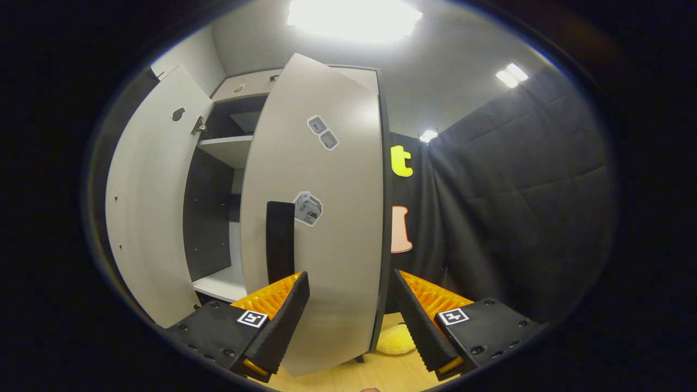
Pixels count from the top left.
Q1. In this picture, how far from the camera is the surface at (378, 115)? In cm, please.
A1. It's 38.6 cm away.

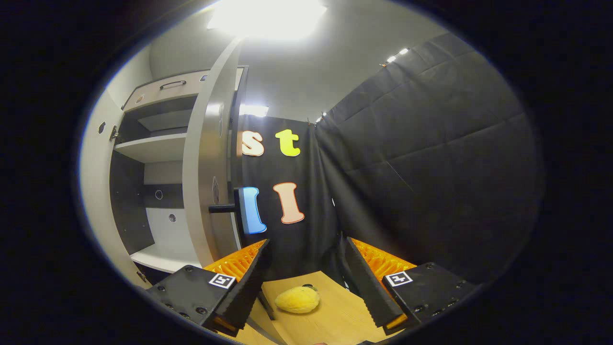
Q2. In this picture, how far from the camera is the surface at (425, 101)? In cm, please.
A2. It's 45.6 cm away.

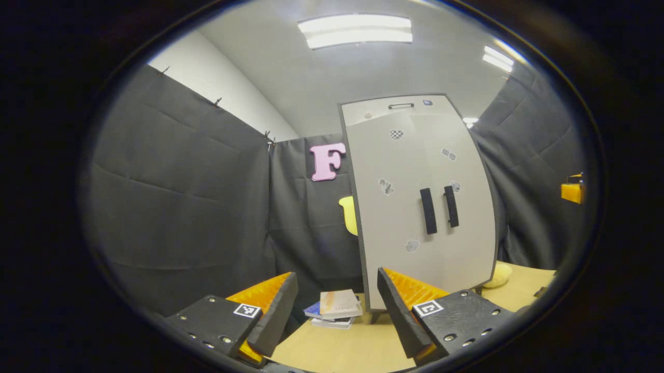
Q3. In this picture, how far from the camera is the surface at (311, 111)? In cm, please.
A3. It's 276.2 cm away.

